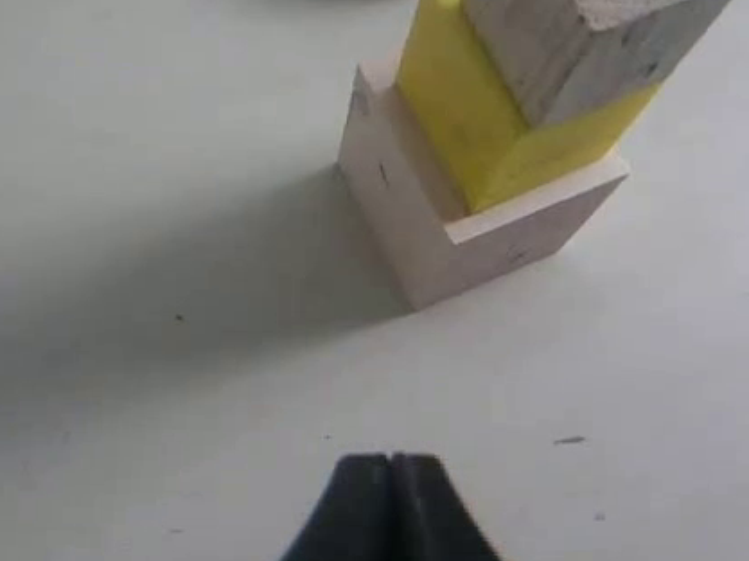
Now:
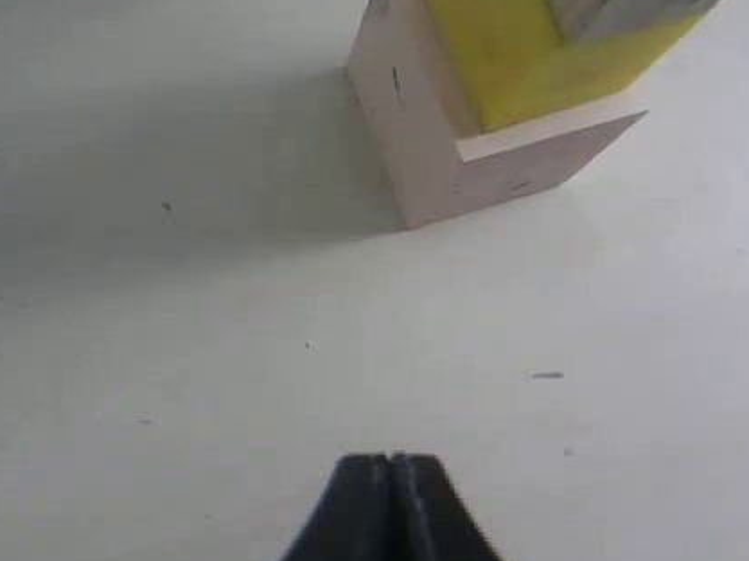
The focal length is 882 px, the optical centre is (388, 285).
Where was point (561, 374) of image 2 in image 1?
[583, 438]
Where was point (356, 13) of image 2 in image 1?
[343, 112]
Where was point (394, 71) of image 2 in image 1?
[381, 165]
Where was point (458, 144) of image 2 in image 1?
[447, 228]
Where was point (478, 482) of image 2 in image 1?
[511, 556]
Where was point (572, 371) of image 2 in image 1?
[592, 433]
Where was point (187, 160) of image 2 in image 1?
[196, 271]
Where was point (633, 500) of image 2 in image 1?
[670, 558]
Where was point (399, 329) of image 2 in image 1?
[416, 411]
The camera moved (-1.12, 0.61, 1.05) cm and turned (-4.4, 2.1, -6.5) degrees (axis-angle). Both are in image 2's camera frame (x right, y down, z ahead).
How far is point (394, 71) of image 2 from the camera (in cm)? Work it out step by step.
Same point in image 1: (381, 165)
Lens distortion: small
Without the rotation = (381, 165) rotated by (4.4, -2.1, 6.5) degrees = (366, 93)
Disparity in x = 366 - 394 = -28 px
Pixels from centre = 366 - 388 = -22 px
Depth = (focal length · move right - pixels from centre · move ahead) / disparity = (882 · (-1.12) - (-22) · 1.05) / (-28) = (-987.84 - (-23.1)) / (-28) = -964.74 / (-28) = 34.5 cm
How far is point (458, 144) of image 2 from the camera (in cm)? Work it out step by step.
Same point in image 1: (447, 228)
Lens distortion: small
Without the rotation = (447, 228) rotated by (4.4, -2.1, 6.5) degrees = (425, 165)
Disparity in x = 425 - 458 = -33 px
Pixels from centre = 425 - 388 = 37 px
Depth = (focal length · move right - pixels from centre · move ahead) / disparity = (882 · (-1.12) - 37 · 1.05) / (-33) = (-987.84 - 38.85) / (-33) = -1026.69 / (-33) = 31.1 cm
